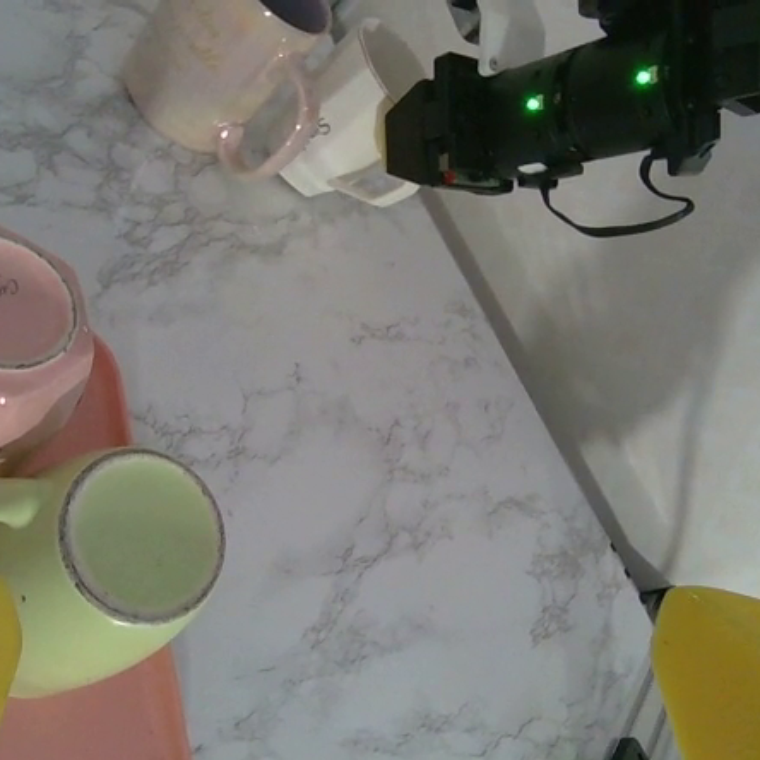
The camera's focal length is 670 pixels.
**Question:** Is the tray at (153, 754)'s pixel x-coordinate greater than half the image width?
**Answer:** no

**Question:** If you set aside whichever of the green mug at (118, 564) and the pearly pink mug at (204, 77) is farther from the camera, is the green mug at (118, 564) what remains?
**Answer:** yes

